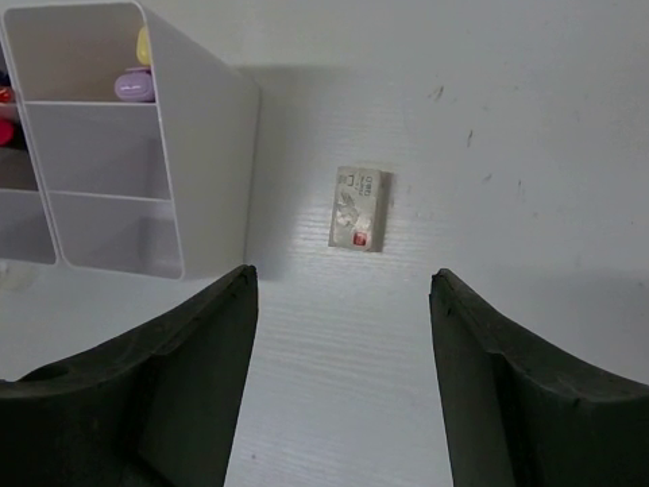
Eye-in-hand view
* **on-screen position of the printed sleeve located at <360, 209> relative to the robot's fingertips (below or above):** Above.
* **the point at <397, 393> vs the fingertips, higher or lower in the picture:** Lower.
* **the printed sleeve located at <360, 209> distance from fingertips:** 19.8 centimetres.
